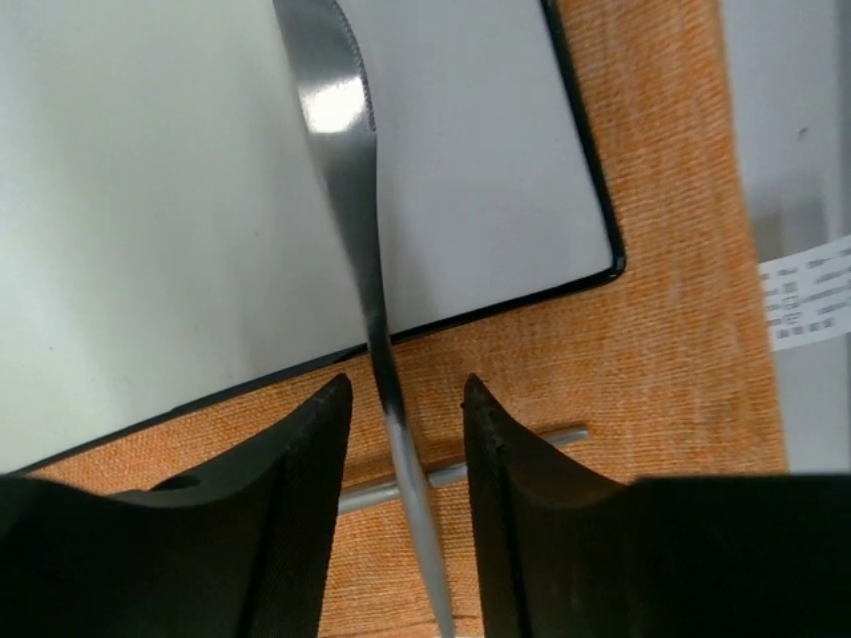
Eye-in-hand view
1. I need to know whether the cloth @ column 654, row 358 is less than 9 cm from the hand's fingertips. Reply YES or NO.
YES
